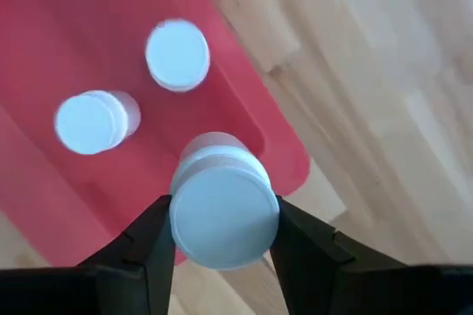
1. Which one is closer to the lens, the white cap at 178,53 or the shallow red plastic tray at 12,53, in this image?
The white cap, by the look of it.
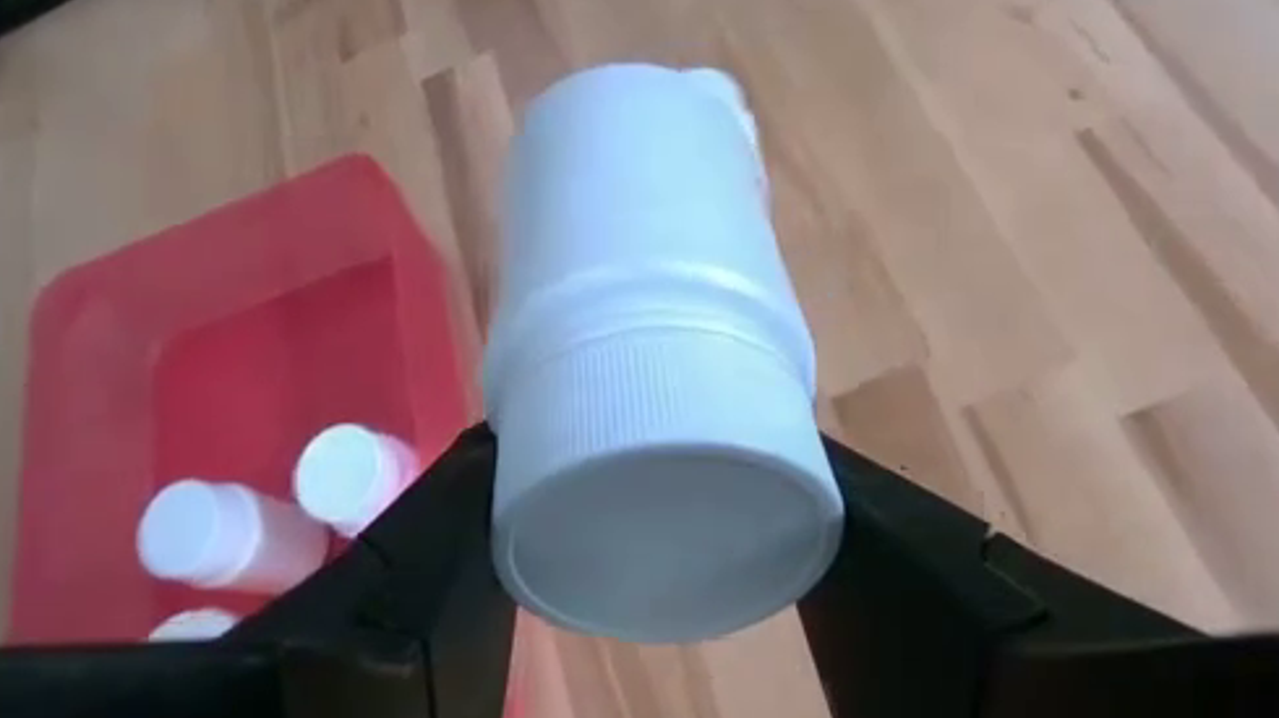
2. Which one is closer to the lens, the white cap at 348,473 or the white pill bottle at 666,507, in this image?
The white pill bottle, by the look of it.
